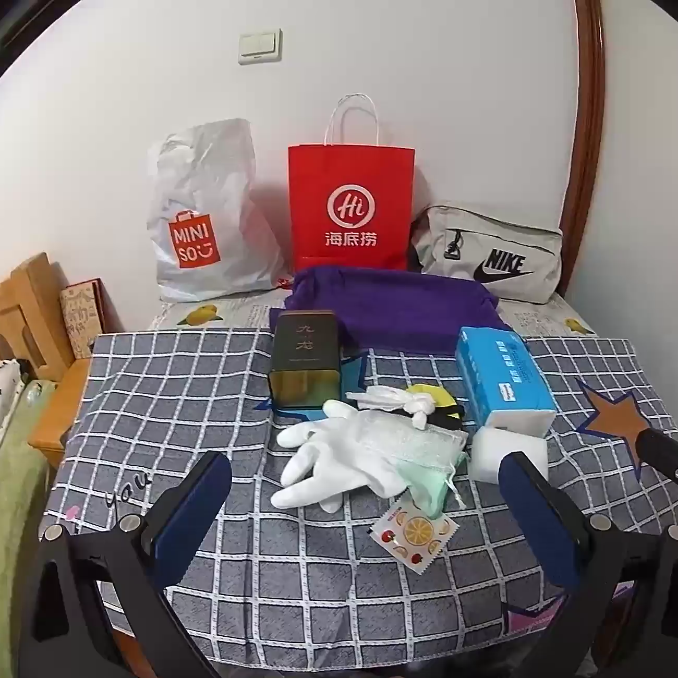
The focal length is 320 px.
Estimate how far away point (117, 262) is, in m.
0.609
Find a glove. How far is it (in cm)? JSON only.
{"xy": [372, 448], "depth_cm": 27.9}
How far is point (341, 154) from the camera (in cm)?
47.5
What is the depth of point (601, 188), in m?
0.572
